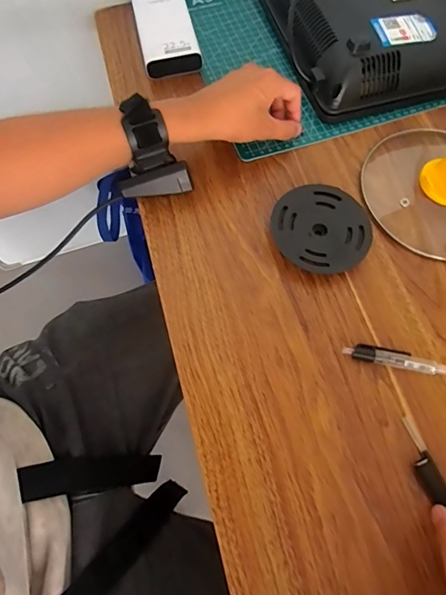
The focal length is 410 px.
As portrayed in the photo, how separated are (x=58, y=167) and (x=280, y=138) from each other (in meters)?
0.224

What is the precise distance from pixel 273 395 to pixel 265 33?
1.460 feet

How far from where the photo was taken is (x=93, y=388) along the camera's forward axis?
506 millimetres

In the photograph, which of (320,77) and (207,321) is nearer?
(207,321)

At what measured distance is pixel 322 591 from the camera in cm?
31.0

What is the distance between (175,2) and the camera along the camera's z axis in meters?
0.474

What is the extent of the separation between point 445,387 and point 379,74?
32.9 cm

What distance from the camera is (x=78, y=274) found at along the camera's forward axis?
3.952 feet

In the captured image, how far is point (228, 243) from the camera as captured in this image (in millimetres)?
401

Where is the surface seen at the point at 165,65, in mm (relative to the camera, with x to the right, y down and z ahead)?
(-67, -273, 460)

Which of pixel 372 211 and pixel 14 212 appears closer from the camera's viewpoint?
pixel 14 212

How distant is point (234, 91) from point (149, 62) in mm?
143

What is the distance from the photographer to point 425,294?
384 mm

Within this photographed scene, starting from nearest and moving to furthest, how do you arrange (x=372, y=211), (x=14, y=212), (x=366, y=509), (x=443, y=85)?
(x=366, y=509) < (x=14, y=212) < (x=372, y=211) < (x=443, y=85)

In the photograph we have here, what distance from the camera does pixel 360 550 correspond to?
31.8cm

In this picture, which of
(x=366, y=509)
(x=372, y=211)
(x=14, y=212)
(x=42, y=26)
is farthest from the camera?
(x=42, y=26)

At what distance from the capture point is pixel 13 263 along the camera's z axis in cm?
117.9

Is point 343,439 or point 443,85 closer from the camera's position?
point 343,439

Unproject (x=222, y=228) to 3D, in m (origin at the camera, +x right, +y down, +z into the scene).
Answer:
(0.000, -0.071, 0.408)

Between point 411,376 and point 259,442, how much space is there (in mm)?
142

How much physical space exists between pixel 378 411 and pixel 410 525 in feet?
0.268

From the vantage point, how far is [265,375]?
359mm

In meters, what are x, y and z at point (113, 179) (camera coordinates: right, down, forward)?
(-0.235, -0.257, 0.868)
